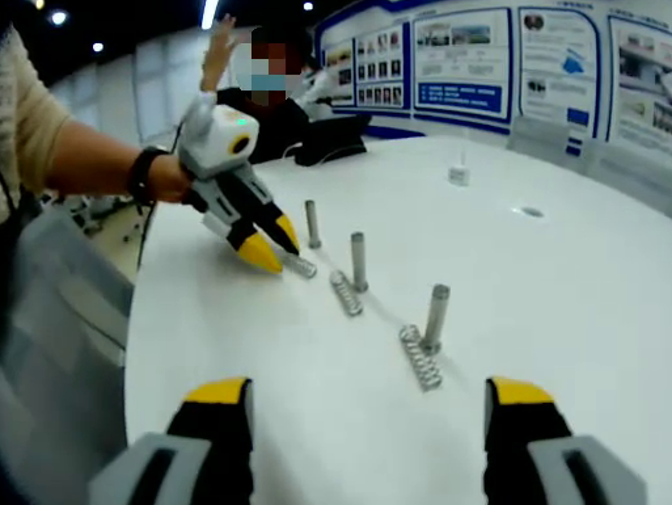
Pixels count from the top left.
The camera sees the spot at (244, 357) at a depth of 19.9 centimetres.
The camera sees the spot at (409, 466) at a depth of 11.8 centimetres.
The camera sees the spot at (434, 164) at a depth of 64.6 centimetres.
